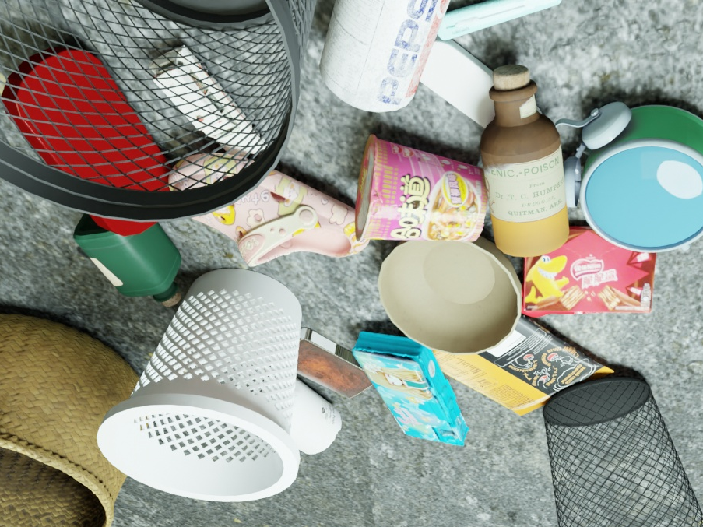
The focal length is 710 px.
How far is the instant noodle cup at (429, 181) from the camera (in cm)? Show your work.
Edges: (357, 192), (487, 192)
Physical size across the line of sight ≈ 11.9 cm
Size in pixels = 487 − 357 = 130 px
Distance from the camera = focal length × physical size ÷ size in pixels = 710 × 11.9 ÷ 130 = 65.0 cm
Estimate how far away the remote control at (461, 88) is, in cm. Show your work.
Edges: (426, 62), (495, 112)
Physical size across the line of sight ≈ 7.3 cm
Size in pixels = √((495 − 426)² + (112 − 62)²) = 85 px
Distance from the camera = focal length × physical size ÷ size in pixels = 710 × 7.3 ÷ 85 = 61.0 cm
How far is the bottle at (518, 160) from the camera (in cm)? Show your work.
Edges: (509, 64), (535, 256)
Physical size across the line of sight ≈ 16.5 cm
Size in pixels = √((535 − 509)² + (256 − 64)²) = 194 px
Distance from the camera = focal length × physical size ÷ size in pixels = 710 × 16.5 ÷ 194 = 60.4 cm
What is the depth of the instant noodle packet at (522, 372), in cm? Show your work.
Edges: (433, 350), (612, 371)
Physical size across the line of sight ≈ 22.2 cm
Size in pixels = √((612 − 433)² + (371 − 350)²) = 180 px
Distance from the camera = focal length × physical size ÷ size in pixels = 710 × 22.2 ÷ 180 = 87.6 cm
